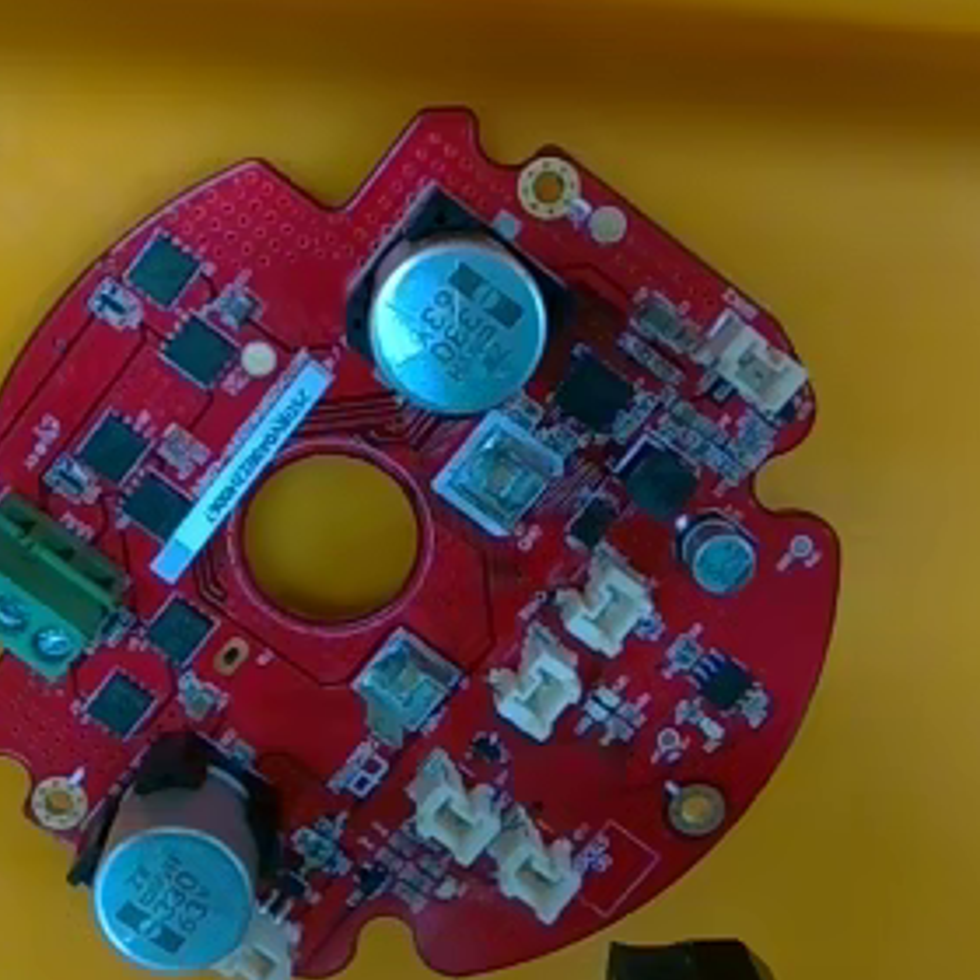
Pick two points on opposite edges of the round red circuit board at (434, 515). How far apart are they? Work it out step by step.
Physical size ~ 7.4 cm
Opposite edges: (230, 768), (664, 232)
Size in pixels = sqrt((664 - 230)**2 + (768 - 232)**2) = 690 px
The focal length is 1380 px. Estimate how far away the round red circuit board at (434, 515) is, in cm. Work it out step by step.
Depth = focal length * physical size / size in pixels = 1380 * 7.4 / 690 = 14.8 cm
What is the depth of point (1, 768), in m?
0.156
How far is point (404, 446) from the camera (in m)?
0.143
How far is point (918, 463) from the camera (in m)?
0.156
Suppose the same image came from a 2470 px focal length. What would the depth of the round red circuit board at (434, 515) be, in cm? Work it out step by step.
Depth = focal length * physical size / size in pixels = 2470 * 7.4 / 690 = 26.5 cm
